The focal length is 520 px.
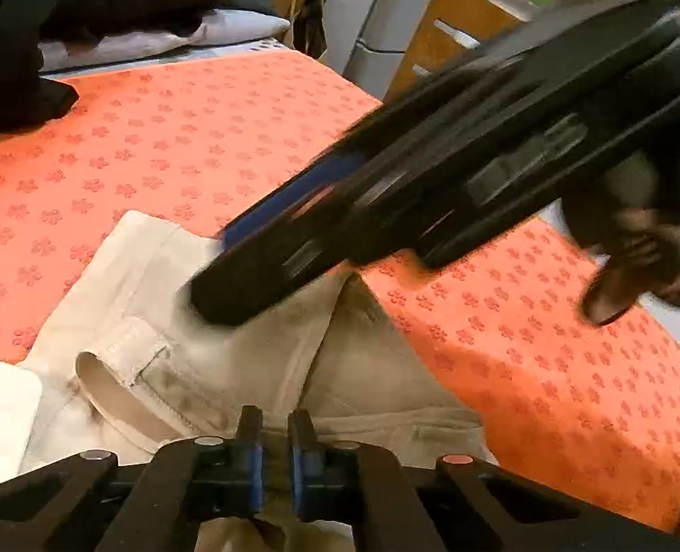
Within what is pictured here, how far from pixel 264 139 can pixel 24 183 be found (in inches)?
6.48

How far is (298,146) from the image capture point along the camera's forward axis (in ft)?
1.138

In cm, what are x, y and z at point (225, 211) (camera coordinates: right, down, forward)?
(-5.9, -3.4, 26.4)

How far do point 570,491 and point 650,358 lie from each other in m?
0.185

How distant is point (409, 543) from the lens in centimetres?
6.5

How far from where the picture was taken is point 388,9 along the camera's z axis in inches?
42.63

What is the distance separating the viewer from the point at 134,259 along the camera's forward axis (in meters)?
0.193

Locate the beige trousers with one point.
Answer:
[202,343]

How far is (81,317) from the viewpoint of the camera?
0.555ft

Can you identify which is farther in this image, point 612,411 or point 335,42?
point 335,42

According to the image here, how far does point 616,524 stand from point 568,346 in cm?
26.2

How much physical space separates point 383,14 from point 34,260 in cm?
111.1

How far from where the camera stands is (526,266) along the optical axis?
35.7cm

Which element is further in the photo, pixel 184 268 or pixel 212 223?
pixel 212 223

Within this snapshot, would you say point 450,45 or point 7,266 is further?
point 450,45

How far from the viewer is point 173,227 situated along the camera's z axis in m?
0.214

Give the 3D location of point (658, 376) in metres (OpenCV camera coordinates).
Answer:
(0.246, 0.072, 0.336)

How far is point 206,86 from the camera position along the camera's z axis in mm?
366
